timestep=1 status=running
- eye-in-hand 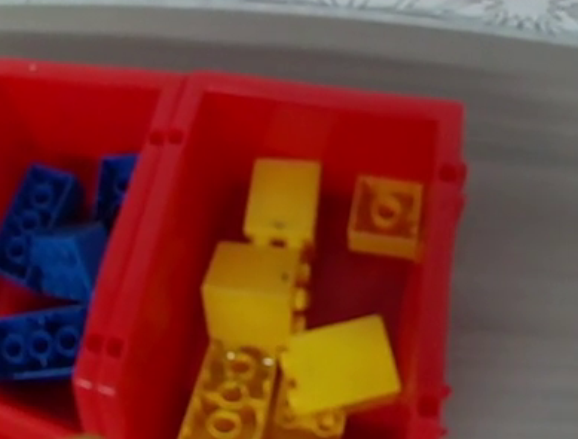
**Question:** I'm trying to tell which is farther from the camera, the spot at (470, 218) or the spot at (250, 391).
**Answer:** spot at (470, 218)

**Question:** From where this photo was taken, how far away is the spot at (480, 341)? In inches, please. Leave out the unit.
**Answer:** 11.0

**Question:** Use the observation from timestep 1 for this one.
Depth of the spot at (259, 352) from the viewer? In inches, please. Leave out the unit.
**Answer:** 10.7

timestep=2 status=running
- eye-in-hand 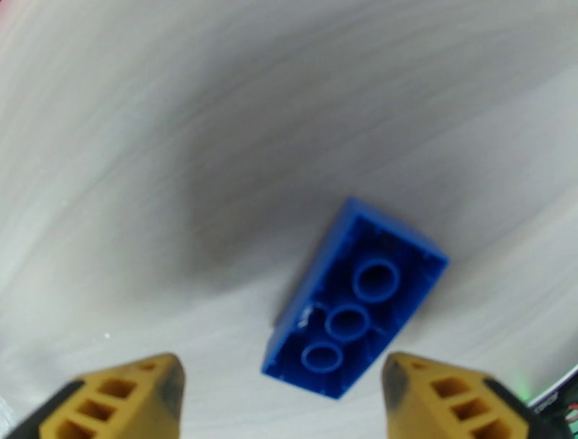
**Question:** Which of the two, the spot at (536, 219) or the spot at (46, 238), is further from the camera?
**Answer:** spot at (46, 238)

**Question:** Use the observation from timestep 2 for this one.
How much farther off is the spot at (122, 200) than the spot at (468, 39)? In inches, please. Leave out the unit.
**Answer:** 1.3

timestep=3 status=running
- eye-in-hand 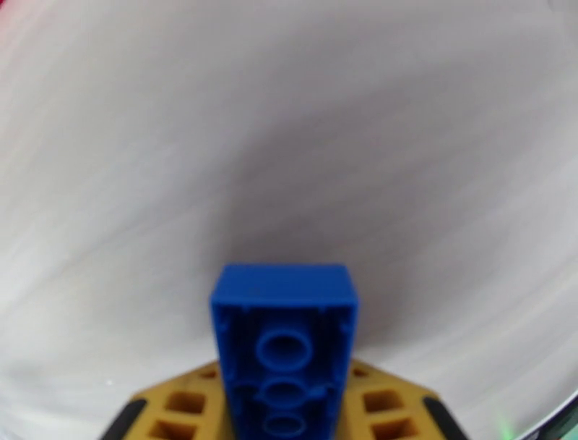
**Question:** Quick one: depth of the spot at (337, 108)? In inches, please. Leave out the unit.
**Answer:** 3.2

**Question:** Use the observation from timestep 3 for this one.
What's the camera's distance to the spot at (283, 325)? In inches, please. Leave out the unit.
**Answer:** 2.4

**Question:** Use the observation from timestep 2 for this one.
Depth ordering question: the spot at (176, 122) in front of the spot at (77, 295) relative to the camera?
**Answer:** yes

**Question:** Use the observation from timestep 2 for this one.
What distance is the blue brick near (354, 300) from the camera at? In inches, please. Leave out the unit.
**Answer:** 3.2

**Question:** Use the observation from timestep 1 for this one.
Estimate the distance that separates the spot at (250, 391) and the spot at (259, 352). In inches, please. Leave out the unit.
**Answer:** 0.7

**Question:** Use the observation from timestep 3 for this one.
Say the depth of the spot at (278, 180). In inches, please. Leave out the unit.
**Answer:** 3.5

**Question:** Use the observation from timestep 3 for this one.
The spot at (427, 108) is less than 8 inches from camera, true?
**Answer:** yes

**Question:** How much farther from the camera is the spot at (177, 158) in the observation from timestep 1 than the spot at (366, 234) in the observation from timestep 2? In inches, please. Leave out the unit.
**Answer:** 6.5

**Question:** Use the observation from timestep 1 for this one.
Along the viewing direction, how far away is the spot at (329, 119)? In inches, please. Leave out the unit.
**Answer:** 10.3

